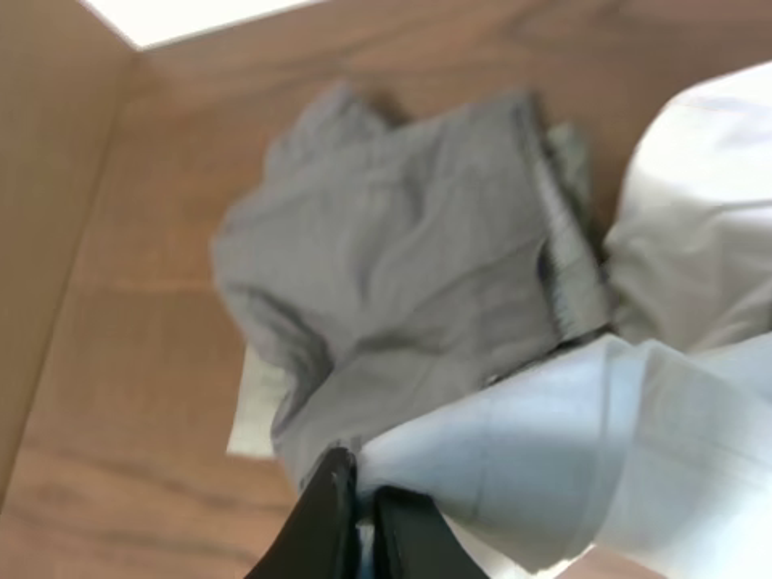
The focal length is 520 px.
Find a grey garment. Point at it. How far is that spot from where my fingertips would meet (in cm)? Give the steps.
Where the fingertips would meet: pixel (360, 475), depth ≈ 9.5 cm
Grey garment: pixel (385, 262), depth ≈ 39.8 cm
Forward = object depth - fingertip depth = 39.8 - 9.5 = 30.3 cm
Right of the fingertips ≈ 1.5 cm
Down from the fingertips ≈ -5.4 cm
Straight-line distance = √(forward² + right² + down²) = √(30.3² + 1.5² + (-5.4)²) = 30.8 cm
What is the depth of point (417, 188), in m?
0.386
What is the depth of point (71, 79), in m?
0.650
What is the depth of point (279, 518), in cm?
43.4
